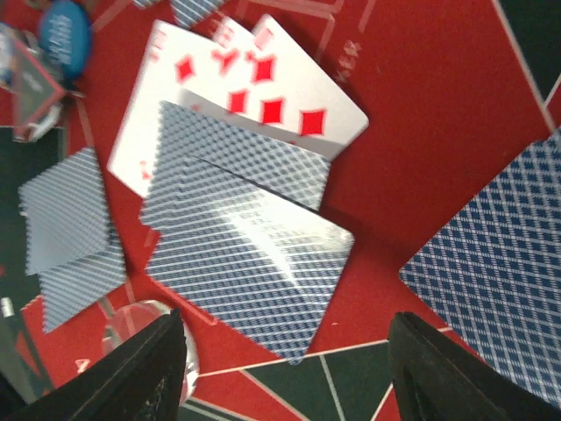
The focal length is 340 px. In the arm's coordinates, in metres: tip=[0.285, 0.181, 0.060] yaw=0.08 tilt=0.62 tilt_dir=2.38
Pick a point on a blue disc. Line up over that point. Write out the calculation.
Blue disc: pixel (65, 31)
Spot straight below the gripper: (335, 294)
Offset right in the image ≈ -0.164 m
Offset up in the image ≈ 0.142 m
Image right, in the arm's axes = (cos(yaw), sin(yaw)) = (cos(0.08), sin(0.08)) = (0.997, 0.080)
Image up, in the arm's axes = (-sin(yaw), cos(yaw)) = (-0.080, 0.997)
Move = offset right × image right + offset up × image up = -0.164 × (0.997, 0.080) + 0.142 × (-0.080, 0.997) = (-0.175, 0.128) m
New position = tip + move = (0.285, 0.181) + (-0.175, 0.128) = (0.110, 0.309) m
Distance to move = √((-0.175)² + 0.128²) = 0.217 m
Lined up before moving (within 0.02 m)? 0.217 ≥ 0.02, so no
